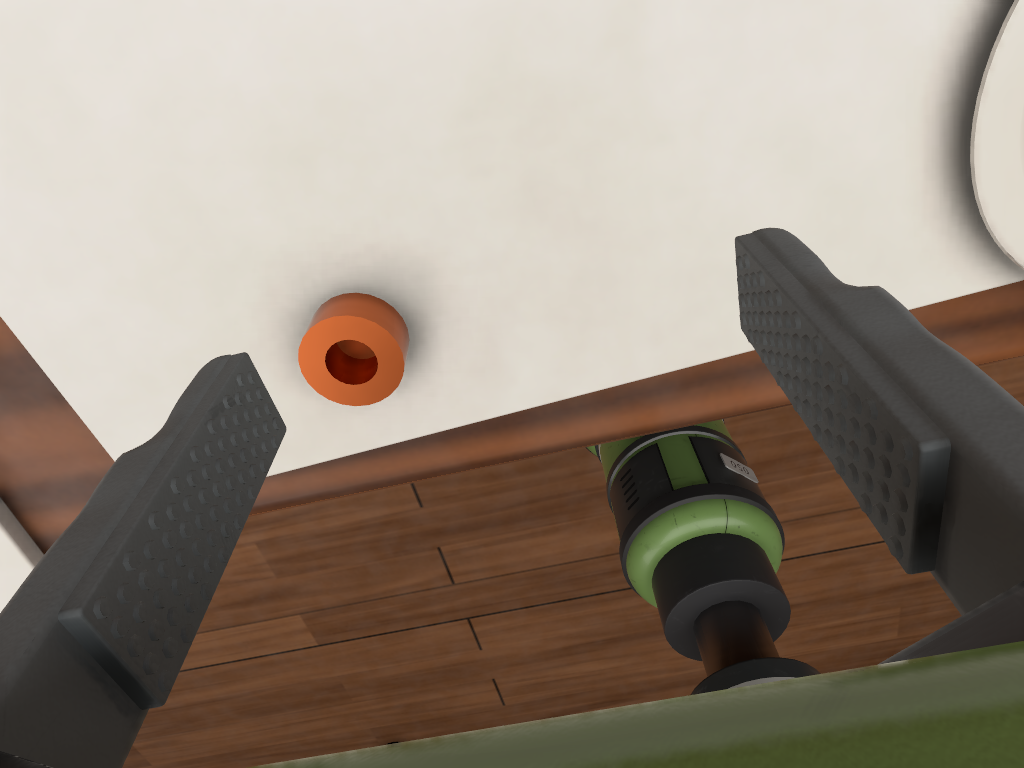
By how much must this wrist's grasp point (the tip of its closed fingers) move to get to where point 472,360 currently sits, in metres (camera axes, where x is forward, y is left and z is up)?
(0.162, 0.014, 0.001)

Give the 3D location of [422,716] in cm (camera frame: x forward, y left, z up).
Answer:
(177.1, 23.6, -87.8)

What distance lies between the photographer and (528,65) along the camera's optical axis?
24.3 cm

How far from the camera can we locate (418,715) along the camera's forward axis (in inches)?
69.61

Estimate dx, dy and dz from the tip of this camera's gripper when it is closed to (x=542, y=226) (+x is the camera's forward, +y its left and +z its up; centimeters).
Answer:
(12.9, -1.6, 5.5)

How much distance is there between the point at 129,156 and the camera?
25.5 centimetres

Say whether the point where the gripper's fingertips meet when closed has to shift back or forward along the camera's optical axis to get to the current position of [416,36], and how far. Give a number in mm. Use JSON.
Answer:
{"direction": "forward", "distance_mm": 91}

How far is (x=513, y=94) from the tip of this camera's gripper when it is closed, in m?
0.141

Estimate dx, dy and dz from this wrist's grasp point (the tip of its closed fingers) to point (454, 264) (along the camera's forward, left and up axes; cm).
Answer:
(13.7, 2.0, 4.1)

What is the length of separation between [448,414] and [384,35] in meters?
0.163

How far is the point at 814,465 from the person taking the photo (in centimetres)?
135.5

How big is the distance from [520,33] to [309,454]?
0.698ft

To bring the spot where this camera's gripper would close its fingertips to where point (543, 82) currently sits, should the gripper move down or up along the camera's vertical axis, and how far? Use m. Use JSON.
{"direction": "up", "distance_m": 0.101}

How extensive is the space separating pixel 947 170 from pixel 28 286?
0.380 m

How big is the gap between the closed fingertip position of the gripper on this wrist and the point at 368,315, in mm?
140

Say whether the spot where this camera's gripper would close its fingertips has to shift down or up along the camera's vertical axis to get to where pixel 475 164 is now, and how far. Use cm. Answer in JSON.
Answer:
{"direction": "up", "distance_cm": 7.6}

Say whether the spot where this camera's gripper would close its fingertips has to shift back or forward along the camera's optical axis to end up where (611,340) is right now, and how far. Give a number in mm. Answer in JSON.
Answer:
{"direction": "forward", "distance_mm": 159}

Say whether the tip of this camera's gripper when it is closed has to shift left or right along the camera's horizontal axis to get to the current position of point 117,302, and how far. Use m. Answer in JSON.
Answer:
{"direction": "left", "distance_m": 0.165}

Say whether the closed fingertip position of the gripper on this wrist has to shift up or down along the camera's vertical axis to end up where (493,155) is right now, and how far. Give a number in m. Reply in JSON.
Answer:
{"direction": "up", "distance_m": 0.079}

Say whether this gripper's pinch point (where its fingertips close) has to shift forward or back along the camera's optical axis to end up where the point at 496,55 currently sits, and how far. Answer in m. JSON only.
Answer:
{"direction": "forward", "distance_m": 0.095}
